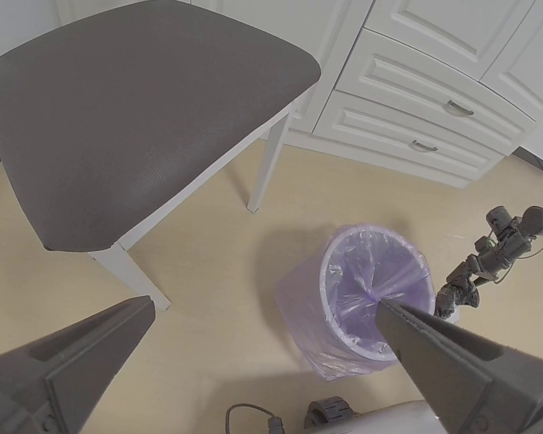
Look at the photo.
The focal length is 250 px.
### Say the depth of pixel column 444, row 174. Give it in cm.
88.9 cm

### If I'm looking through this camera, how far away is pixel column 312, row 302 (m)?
0.380 m

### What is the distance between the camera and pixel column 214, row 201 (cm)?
66.2 cm

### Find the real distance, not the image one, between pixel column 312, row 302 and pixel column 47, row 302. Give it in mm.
577 mm

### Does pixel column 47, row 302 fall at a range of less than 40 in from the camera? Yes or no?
yes

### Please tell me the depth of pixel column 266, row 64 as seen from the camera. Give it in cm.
26.5 cm

